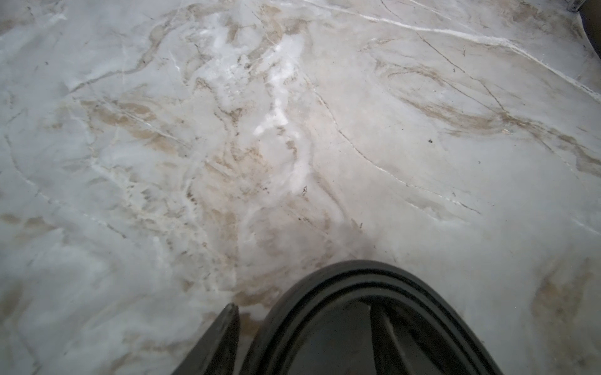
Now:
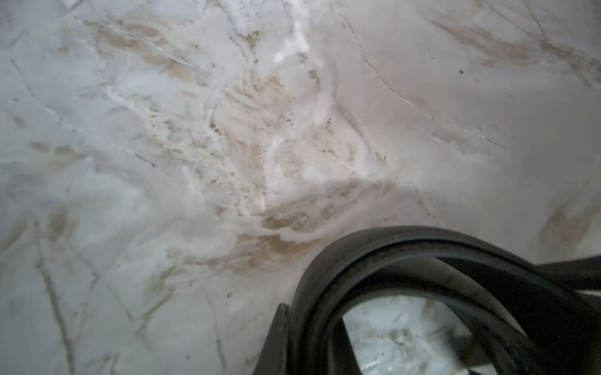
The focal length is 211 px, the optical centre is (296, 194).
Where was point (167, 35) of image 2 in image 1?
[157, 112]
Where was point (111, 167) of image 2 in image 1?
[80, 239]
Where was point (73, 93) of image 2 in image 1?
[58, 165]
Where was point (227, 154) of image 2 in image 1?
[200, 223]
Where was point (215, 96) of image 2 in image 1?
[195, 166]
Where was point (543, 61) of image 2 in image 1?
[505, 130]
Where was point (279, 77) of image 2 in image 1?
[258, 148]
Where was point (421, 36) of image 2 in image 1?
[390, 110]
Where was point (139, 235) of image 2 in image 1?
[95, 315]
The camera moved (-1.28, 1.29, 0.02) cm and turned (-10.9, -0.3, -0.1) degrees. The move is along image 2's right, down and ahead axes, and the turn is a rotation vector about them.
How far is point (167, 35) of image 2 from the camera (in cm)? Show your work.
In image 1: (157, 112)
Lens distortion: small, but non-square pixels can throw off triangulation
Depth ≈ 12.2 cm
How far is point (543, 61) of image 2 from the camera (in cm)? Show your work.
In image 1: (505, 130)
Lens distortion: small, but non-square pixels can throw off triangulation
Depth ≈ 14.3 cm
